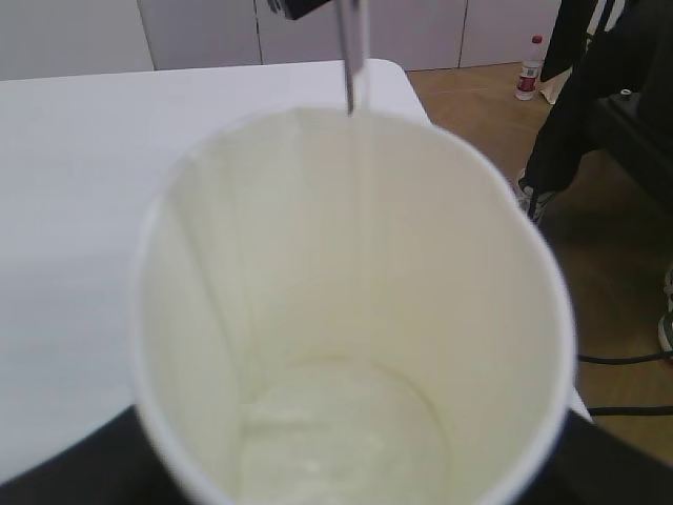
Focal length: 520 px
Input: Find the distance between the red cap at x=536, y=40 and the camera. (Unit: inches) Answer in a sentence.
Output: The depth of the red cap at x=536, y=40 is 69.7 inches.
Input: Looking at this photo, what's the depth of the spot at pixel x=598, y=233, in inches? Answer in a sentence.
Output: From where the picture was taken, the spot at pixel x=598, y=233 is about 52.0 inches away.
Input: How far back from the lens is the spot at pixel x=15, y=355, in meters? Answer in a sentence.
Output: In this image, the depth of the spot at pixel x=15, y=355 is roughly 0.250 meters.
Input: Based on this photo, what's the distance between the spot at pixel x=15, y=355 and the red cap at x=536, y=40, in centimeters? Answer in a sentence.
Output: The straight-line distance between the spot at pixel x=15, y=355 and the red cap at x=536, y=40 is 187.7 centimeters.
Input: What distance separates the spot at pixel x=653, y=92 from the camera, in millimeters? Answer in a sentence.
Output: Looking through the camera, the spot at pixel x=653, y=92 is about 306 millimeters away.
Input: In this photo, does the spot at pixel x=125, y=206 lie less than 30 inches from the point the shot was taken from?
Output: Yes
